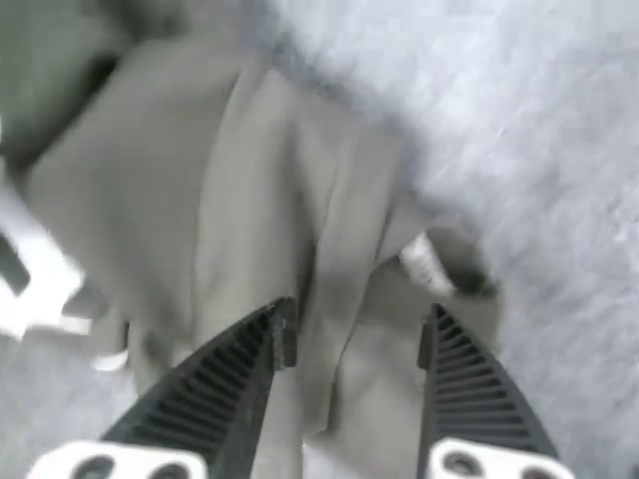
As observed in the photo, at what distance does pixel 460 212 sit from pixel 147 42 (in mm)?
119

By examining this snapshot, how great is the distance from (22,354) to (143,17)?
0.132 meters

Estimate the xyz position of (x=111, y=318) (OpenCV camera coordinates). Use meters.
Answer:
(-0.080, 0.029, 0.166)

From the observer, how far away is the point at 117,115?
0.139 metres

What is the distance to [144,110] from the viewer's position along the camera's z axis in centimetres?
13.9

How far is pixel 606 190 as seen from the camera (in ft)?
0.539

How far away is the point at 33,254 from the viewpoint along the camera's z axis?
0.159 m

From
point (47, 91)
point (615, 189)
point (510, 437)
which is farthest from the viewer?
point (615, 189)

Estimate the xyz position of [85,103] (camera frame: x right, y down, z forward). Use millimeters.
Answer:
(-76, -42, 140)

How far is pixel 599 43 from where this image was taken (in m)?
0.148

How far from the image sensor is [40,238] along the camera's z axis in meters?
0.157

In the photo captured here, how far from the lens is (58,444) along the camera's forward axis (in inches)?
7.30

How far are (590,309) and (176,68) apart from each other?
0.175 metres

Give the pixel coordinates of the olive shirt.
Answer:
(251, 200)

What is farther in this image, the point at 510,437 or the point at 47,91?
the point at 47,91

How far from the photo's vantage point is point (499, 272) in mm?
172

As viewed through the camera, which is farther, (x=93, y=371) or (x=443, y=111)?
(x=93, y=371)

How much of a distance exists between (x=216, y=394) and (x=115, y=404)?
0.117 metres
